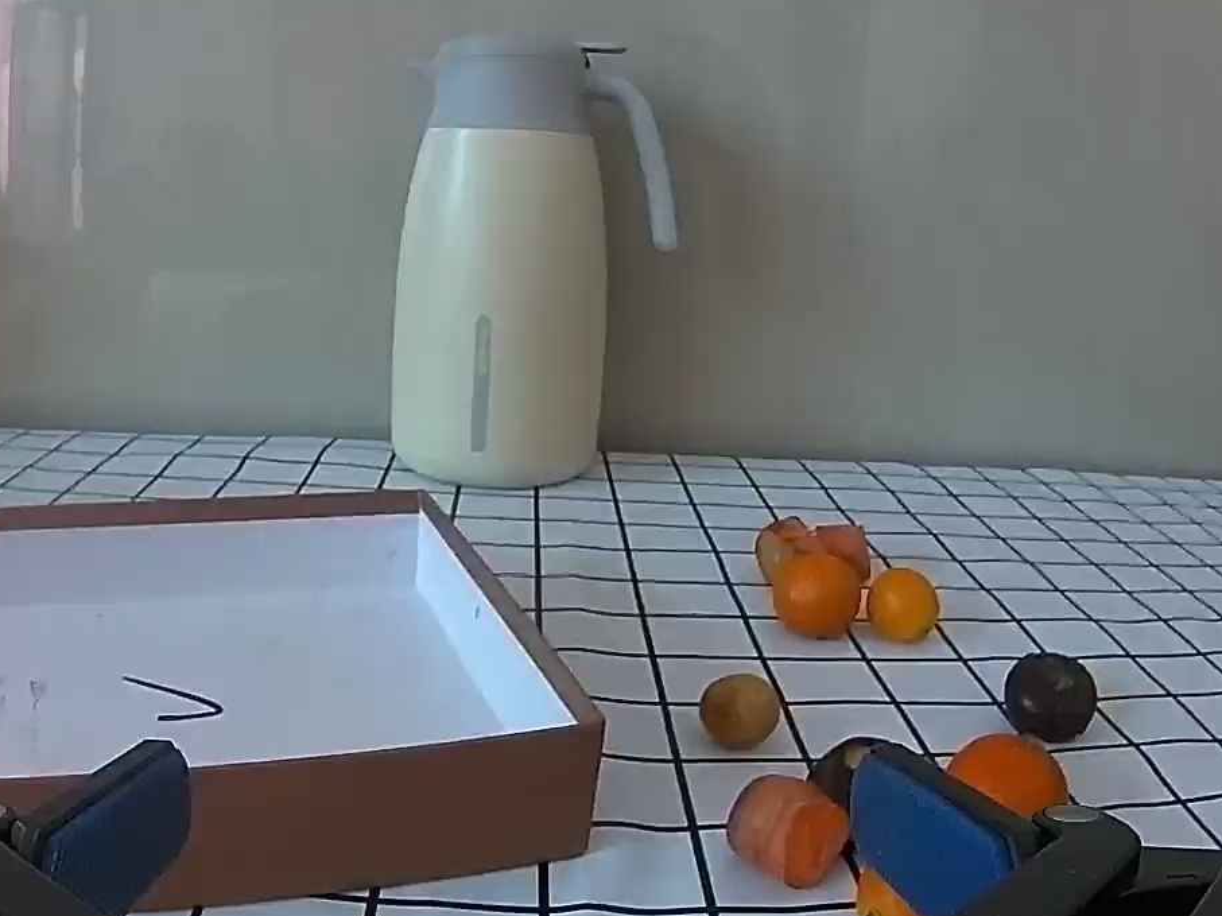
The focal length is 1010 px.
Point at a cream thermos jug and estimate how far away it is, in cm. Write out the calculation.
Location: (499, 334)
Opposite edges: (512, 485), (559, 44)
Span in pixels = √((559 − 512)² + (485 − 44)²) = 443 px
Real span ≈ 27.1 cm
Depth = focal length × real span / span in pixels = 1010 × 27.1 / 443 = 61.8 cm
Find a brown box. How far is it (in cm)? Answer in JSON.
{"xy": [372, 718], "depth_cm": 35.8}
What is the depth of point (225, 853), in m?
0.250
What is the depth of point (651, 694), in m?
0.390
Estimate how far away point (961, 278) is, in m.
0.698
